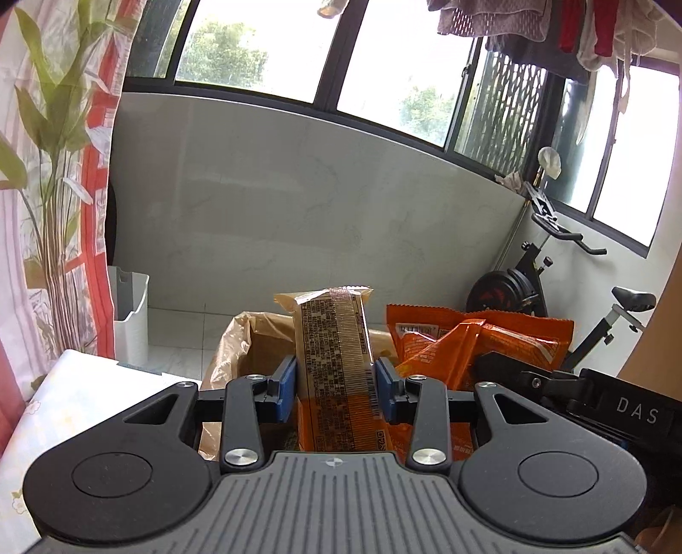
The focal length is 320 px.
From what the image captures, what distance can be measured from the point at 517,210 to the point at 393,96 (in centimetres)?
103.3

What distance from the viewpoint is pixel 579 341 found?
1301 millimetres

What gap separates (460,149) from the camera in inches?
63.60

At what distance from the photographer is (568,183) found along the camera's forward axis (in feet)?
5.09

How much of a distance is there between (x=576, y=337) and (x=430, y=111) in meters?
1.44

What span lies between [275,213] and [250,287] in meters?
0.37

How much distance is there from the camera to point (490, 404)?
0.08 metres

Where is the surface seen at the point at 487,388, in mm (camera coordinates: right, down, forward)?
(48, 32, 89)

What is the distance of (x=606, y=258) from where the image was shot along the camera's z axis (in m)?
1.20

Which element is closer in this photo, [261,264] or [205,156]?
[205,156]

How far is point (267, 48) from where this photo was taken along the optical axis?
1097mm

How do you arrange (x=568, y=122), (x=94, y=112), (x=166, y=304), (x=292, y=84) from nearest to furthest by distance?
(x=94, y=112) → (x=292, y=84) → (x=166, y=304) → (x=568, y=122)

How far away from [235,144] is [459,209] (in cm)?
118.9

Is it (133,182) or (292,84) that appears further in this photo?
(292,84)

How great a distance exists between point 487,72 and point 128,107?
76.63 inches

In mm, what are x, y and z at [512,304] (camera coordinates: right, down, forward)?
(926, 84, 1477)

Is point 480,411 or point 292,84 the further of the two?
point 292,84

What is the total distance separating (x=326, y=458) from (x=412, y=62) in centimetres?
176.2

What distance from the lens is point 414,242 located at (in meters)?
1.63

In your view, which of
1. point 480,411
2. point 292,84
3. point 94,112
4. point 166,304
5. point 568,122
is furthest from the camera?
point 568,122

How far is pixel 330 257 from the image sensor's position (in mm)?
1532

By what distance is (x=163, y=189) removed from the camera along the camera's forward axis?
1142 mm

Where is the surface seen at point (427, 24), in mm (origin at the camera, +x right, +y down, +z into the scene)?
(488, -1390, 1192)
